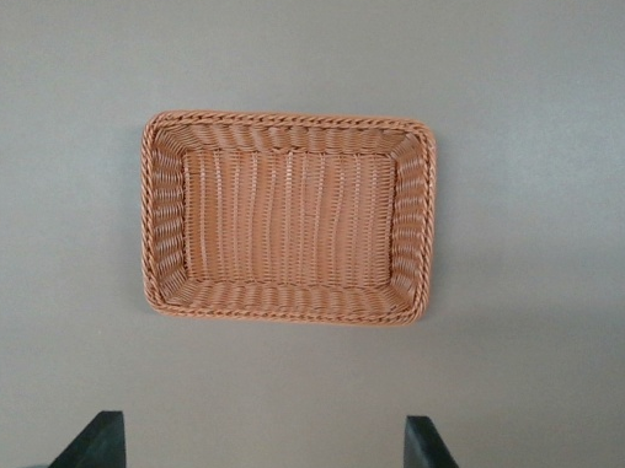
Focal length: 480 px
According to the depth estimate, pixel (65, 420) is 64cm from the camera.
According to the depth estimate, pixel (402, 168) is 60cm from the camera.
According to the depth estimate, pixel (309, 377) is 64cm from the camera.
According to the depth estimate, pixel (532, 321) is 64cm from the camera.
